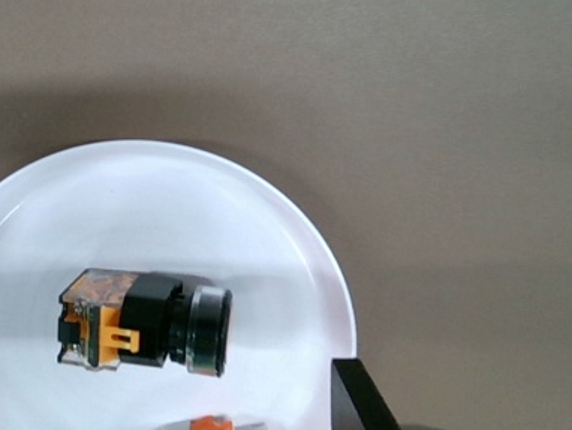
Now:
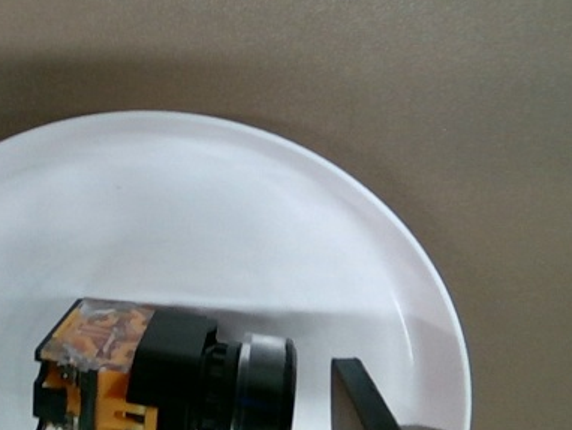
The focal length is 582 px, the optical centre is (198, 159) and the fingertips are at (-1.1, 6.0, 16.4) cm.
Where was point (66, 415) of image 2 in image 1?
[80, 340]
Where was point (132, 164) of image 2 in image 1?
[122, 175]
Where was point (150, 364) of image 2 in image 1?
[134, 303]
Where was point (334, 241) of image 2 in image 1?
[261, 225]
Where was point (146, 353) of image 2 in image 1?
[131, 297]
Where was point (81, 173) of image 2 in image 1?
[87, 182]
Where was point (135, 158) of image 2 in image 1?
[125, 171]
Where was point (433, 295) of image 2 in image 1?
[328, 261]
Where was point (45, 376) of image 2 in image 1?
[66, 314]
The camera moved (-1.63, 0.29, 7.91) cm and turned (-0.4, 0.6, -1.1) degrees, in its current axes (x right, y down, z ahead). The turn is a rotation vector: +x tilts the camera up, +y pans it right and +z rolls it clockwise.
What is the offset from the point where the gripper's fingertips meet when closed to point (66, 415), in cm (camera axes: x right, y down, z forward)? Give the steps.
In image 1: (80, 340)
Lens distortion: small
With the camera's turn undone = (80, 340) rotated by (0.4, -0.6, 1.1) degrees = (70, 334)
Shift in y = 334 - 415 = -81 px
Pixels from centre = 334 - 159 = 175 px
Depth = (focal length * move down - pixels from centre * move ahead) / shift = (582 * 0.29 - 175 * 7.91) / (-81) = (168.78 - 1384.25) / (-81) = -1215.47 / (-81) = 15.0 cm
Right of the camera = (x - centre x) * depth / focal length = (66 - 198) * 15.0 / 582 = -3.4 cm
Down from the camera = (y - centre y) * depth / focal length = (415 - 159) * 15.0 / 582 = 6.6 cm
From the fingertips = (right, down, depth) - fingertips = (-3.4, 6.6, 15.0) - (-1.1, 6.0, 16.4) = (-2.3, 0.6, -1.4) cm
Would the fingertips close on that exact spot? maybe
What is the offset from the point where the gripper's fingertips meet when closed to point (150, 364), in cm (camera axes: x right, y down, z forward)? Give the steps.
In image 1: (134, 303)
Lens distortion: small
With the camera's turn undone = (134, 303) rotated by (0.4, -0.6, 1.1) degrees = (125, 298)
Shift in y = 298 - 364 = -66 px
Pixels from centre = 298 - 159 = 139 px
Depth = (focal length * move down - pixels from centre * move ahead) / shift = (582 * 0.29 - 139 * 7.91) / (-66) = (168.78 - 1099.49) / (-66) = -930.71 / (-66) = 14.1 cm
Right of the camera = (x - centre x) * depth / focal length = (150 - 198) * 14.1 / 582 = -1.2 cm
Down from the camera = (y - centre y) * depth / focal length = (364 - 159) * 14.1 / 582 = 5.0 cm
From the fingertips = (right, down, depth) - fingertips = (-1.2, 5.0, 14.1) - (-1.1, 6.0, 16.4) = (-0.1, -1.0, -2.3) cm
Would the fingertips close on that exact spot? maybe
